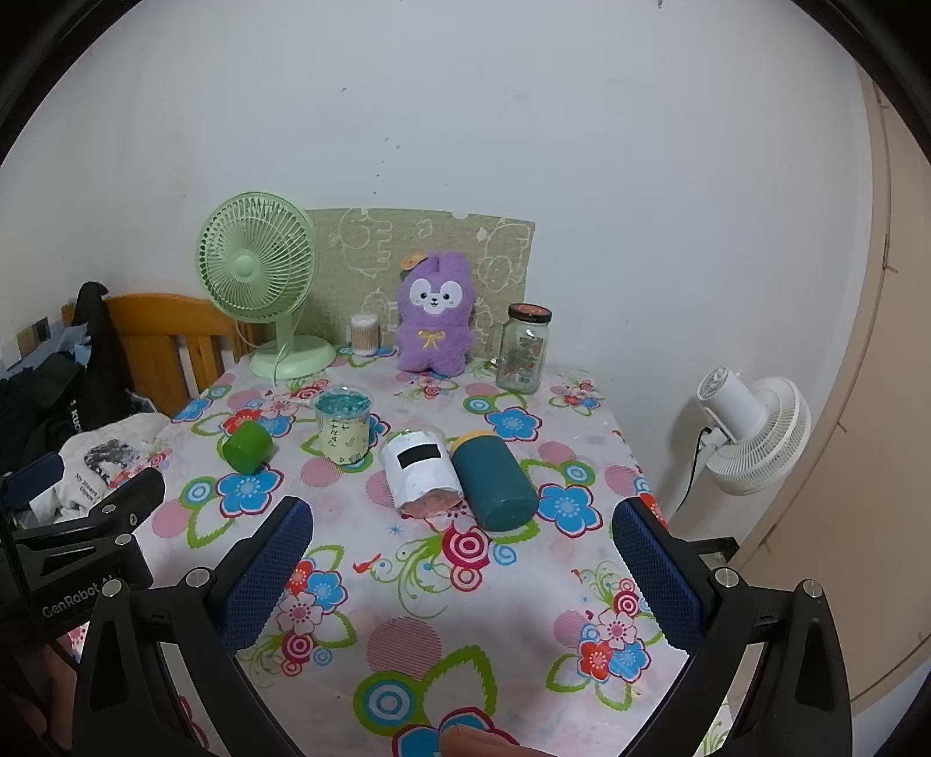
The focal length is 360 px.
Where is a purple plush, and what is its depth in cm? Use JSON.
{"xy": [437, 293], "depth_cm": 60.5}
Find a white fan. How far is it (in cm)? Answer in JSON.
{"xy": [761, 435], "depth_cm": 54.4}
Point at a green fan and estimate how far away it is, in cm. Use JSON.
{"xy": [256, 248], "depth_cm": 43.2}
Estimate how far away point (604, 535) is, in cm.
35.0
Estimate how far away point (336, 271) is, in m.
0.66
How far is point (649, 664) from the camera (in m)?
0.21
